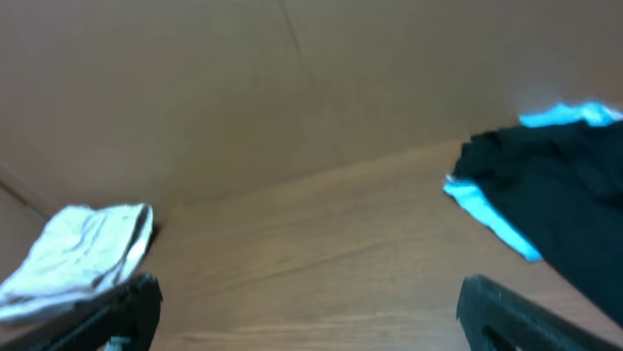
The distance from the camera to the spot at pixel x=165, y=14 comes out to 57 cm.
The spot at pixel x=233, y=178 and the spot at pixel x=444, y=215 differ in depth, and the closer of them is the spot at pixel x=444, y=215.
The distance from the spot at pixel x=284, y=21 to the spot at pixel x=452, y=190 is 41 cm.
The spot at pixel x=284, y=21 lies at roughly 56 cm from the camera.
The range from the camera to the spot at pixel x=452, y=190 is 53 cm.
